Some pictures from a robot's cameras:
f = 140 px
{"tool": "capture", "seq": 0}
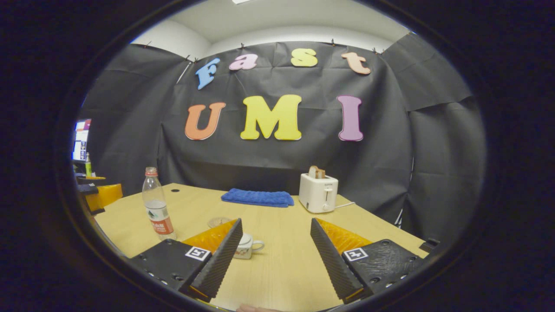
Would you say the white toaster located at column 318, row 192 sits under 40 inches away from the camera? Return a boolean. true
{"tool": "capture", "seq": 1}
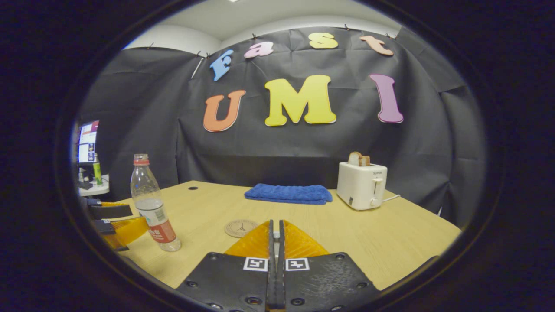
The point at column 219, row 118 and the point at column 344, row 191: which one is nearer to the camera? point at column 344, row 191
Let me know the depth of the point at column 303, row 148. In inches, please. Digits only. 26.3
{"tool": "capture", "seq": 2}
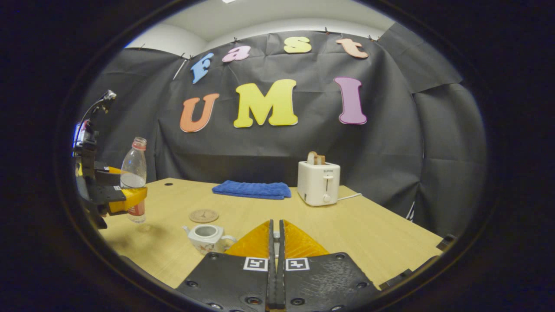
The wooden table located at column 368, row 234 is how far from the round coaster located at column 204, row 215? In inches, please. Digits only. 18.2
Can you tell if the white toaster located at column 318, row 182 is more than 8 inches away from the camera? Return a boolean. true
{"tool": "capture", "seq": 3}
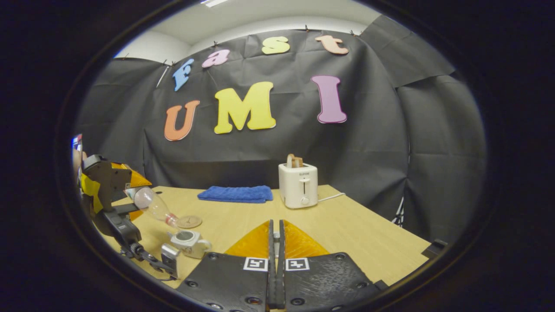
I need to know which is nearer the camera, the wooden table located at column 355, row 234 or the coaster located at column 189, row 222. wooden table
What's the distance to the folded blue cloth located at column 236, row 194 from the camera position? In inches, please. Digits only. 25.3
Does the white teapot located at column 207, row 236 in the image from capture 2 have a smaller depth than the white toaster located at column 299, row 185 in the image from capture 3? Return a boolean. true
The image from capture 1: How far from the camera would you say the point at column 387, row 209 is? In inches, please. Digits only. 13.9
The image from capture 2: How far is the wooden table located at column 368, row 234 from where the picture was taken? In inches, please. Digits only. 9.4
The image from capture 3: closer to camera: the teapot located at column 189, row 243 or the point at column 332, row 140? teapot located at column 189, row 243
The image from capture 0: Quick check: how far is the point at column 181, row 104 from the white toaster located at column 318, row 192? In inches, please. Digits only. 50.0
